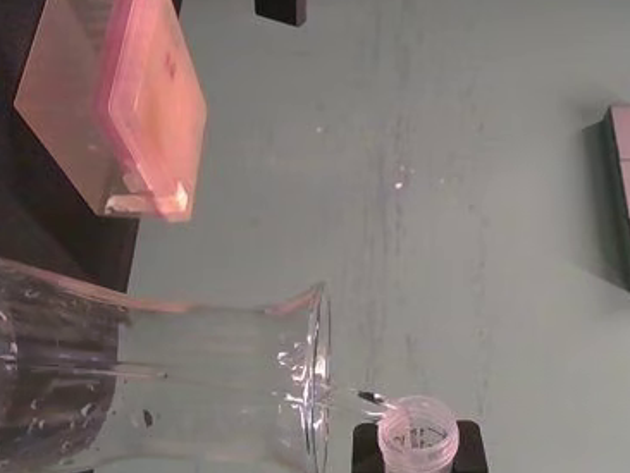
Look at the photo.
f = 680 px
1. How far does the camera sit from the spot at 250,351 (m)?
0.142 meters.
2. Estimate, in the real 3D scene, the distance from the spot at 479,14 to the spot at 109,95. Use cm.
76.9 centimeters.
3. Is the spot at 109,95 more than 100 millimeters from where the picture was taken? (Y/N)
Y.
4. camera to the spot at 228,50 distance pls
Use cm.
94.6 centimeters.
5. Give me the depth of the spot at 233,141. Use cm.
89.3 centimeters.
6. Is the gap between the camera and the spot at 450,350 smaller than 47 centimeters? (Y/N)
N.
